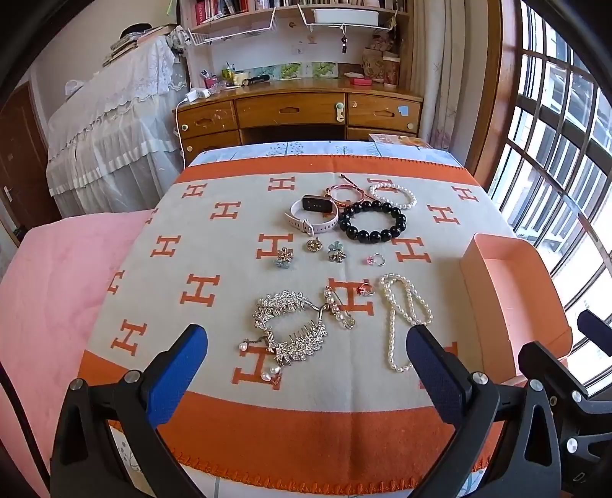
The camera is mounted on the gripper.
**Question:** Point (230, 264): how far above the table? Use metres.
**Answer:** 0.000 meters.

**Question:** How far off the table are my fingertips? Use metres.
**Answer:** 0.090 meters.

